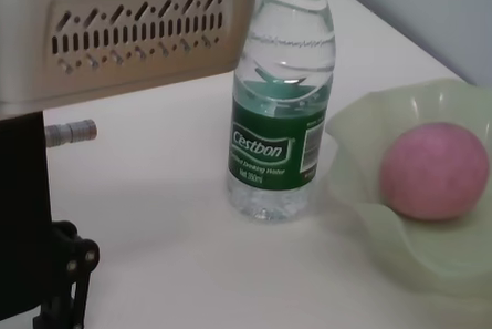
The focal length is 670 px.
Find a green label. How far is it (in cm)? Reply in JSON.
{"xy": [274, 152], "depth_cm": 41.6}
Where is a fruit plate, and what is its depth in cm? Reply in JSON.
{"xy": [461, 257], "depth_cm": 42.9}
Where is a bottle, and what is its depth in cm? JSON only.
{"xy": [286, 65], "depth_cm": 38.8}
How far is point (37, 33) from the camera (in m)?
0.214
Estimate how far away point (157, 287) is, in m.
0.405
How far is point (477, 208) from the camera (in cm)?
46.4
